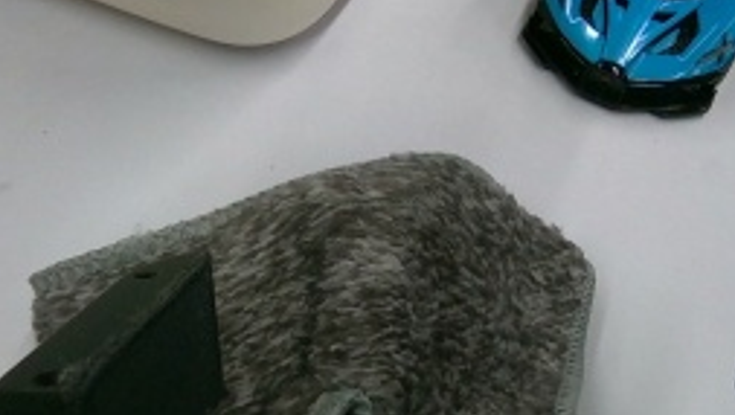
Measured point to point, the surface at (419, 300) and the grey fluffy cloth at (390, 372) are 1.9 cm apart.
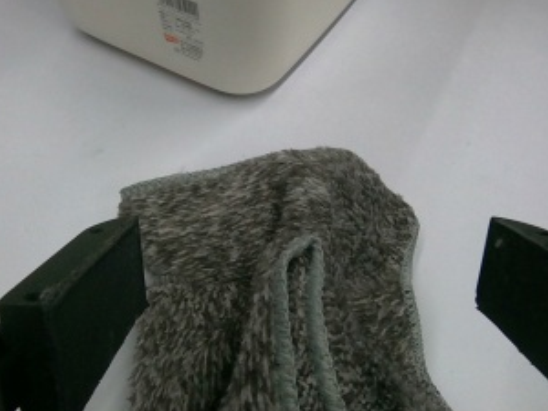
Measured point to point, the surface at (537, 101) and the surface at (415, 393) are 23.5 cm apart.
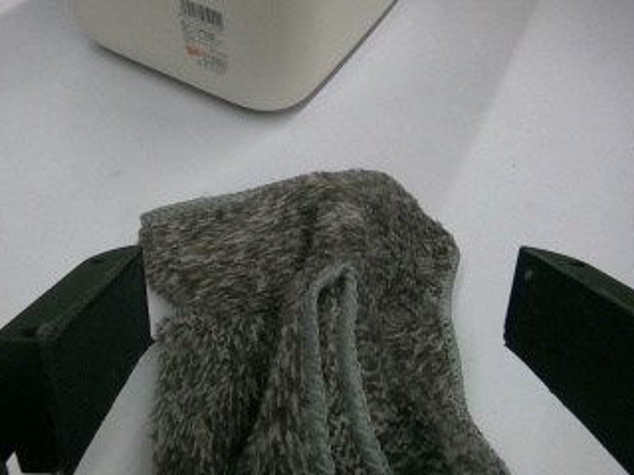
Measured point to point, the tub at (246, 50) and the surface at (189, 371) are 15.3 cm apart.
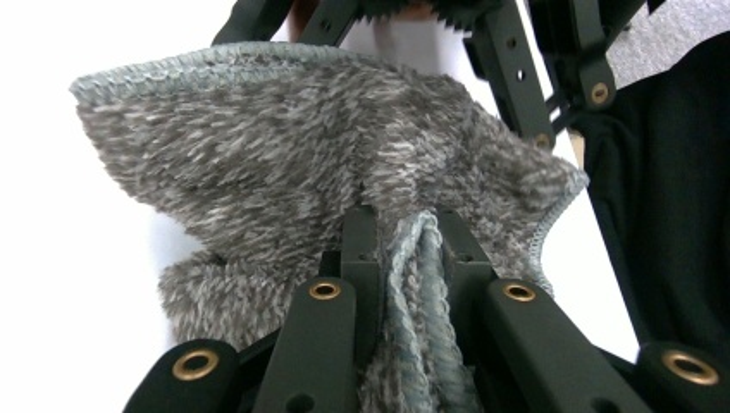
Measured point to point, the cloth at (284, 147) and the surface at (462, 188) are 4.7 cm apart.
